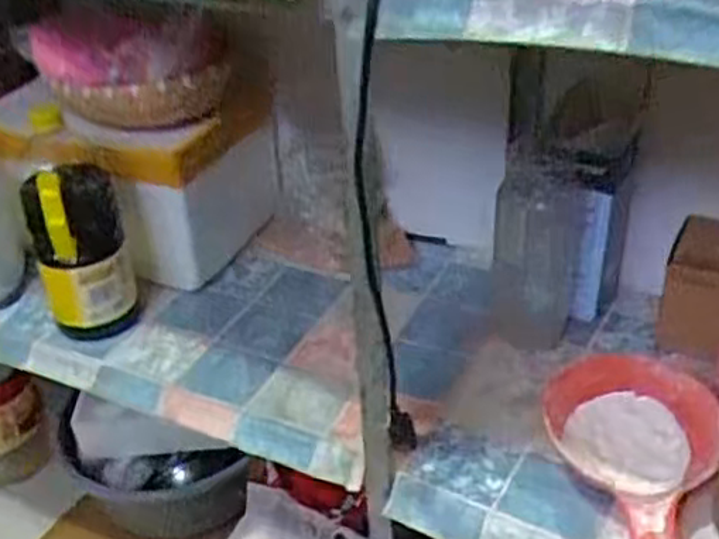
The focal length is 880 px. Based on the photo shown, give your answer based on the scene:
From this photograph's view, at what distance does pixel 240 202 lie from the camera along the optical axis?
1129 mm

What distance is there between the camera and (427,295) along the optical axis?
44.21 inches

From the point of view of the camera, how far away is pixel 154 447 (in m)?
1.268

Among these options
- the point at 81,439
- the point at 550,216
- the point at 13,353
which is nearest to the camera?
the point at 550,216

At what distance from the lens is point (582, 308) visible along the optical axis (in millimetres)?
1091

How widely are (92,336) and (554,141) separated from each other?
583mm

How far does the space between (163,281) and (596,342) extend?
22.48 inches

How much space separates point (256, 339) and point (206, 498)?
358 millimetres

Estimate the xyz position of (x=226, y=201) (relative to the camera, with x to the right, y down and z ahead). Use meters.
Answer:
(-0.170, -0.088, 1.123)

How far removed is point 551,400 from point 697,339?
25.3cm

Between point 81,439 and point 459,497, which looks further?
point 81,439

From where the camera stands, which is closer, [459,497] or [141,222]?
[459,497]

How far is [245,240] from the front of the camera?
3.775ft

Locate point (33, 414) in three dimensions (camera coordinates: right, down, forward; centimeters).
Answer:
(-51.0, 22.6, 137.2)

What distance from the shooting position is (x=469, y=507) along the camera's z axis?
2.726 feet

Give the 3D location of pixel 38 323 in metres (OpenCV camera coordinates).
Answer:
(-0.402, 0.068, 1.098)

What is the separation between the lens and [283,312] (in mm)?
1081

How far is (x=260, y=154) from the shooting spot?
1.150 metres

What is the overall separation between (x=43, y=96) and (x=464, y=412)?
0.633 meters

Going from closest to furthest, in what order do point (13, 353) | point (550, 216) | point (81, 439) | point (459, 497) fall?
point (459, 497) < point (550, 216) < point (13, 353) < point (81, 439)

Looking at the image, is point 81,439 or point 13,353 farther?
point 81,439

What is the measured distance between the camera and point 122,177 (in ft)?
3.610

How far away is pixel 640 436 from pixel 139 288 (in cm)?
63.1
